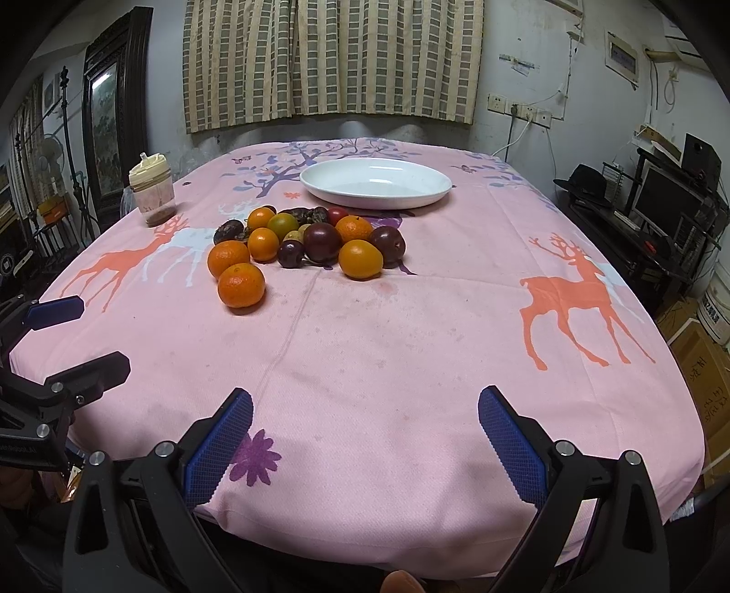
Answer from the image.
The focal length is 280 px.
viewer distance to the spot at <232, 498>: 0.109 m.
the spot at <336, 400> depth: 0.162 m.
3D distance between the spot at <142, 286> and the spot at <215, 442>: 0.295 m.
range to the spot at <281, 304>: 0.235 m.
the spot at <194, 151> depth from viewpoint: 1.110 m.
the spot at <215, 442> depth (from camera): 0.073 m.
